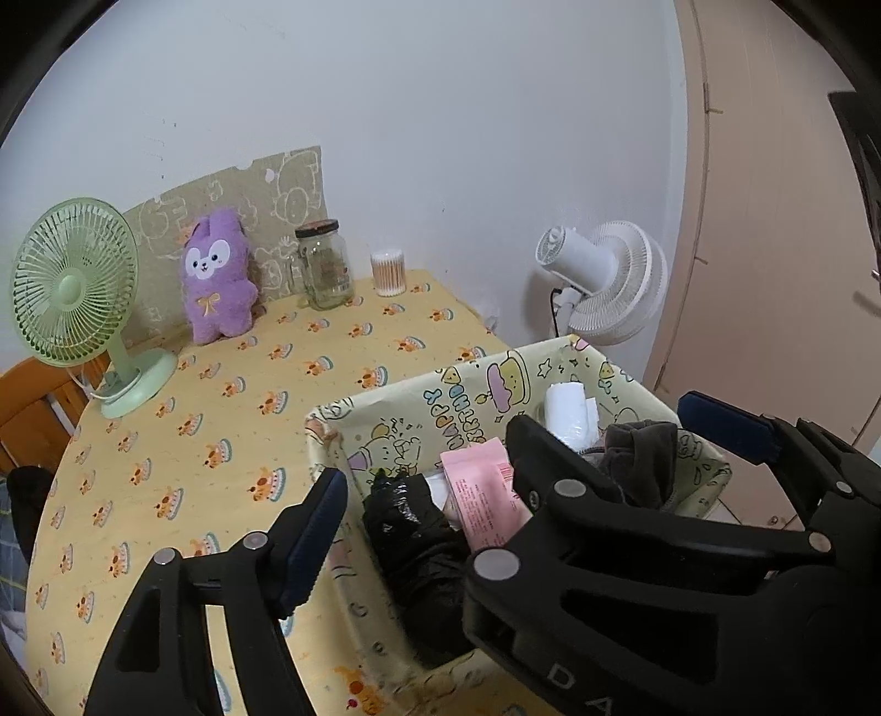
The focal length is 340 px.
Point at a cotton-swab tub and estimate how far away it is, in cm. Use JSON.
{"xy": [388, 272], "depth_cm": 53.7}
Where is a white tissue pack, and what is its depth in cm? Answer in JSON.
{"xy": [567, 411], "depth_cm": 20.1}
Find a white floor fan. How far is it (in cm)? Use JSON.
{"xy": [612, 281], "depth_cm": 61.3}
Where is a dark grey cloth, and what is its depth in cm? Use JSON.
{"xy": [639, 460], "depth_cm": 12.7}
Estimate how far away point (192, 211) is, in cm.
42.3
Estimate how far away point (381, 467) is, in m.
0.218
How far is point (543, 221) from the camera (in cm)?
71.0
